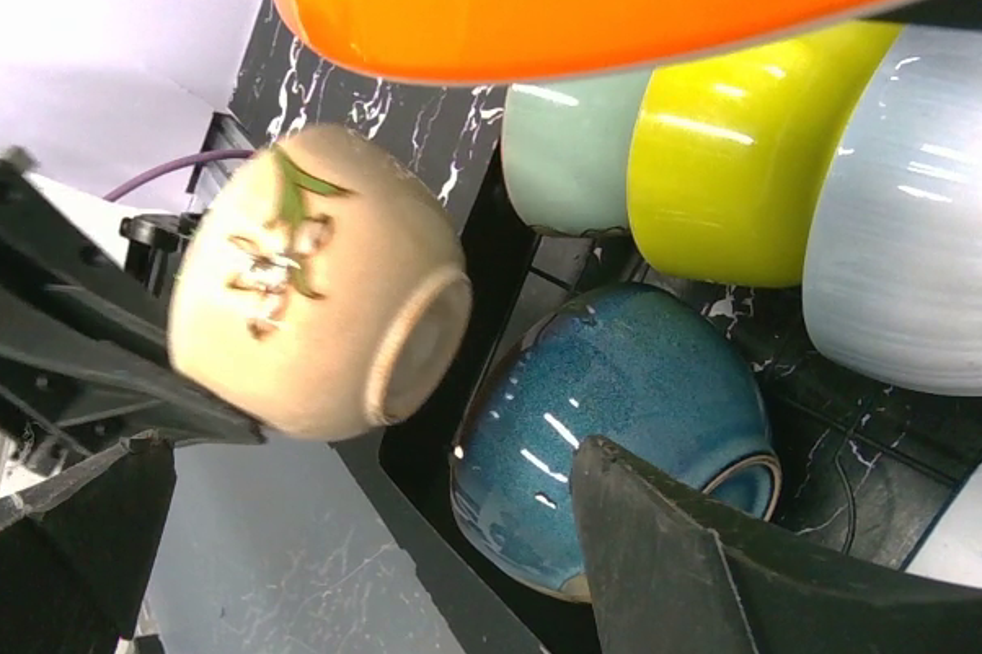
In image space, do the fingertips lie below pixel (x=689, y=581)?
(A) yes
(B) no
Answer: (B) no
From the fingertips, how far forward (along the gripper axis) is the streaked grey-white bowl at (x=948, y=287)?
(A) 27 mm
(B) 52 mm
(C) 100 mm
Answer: (A) 27 mm
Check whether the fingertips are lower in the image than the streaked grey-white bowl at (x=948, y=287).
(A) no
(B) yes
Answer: (B) yes
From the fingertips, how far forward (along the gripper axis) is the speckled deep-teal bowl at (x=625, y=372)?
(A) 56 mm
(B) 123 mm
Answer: (A) 56 mm
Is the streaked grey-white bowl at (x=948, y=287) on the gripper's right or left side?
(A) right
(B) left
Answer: (A) right
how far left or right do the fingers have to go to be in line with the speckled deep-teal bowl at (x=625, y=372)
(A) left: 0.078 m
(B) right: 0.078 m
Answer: (B) right: 0.078 m
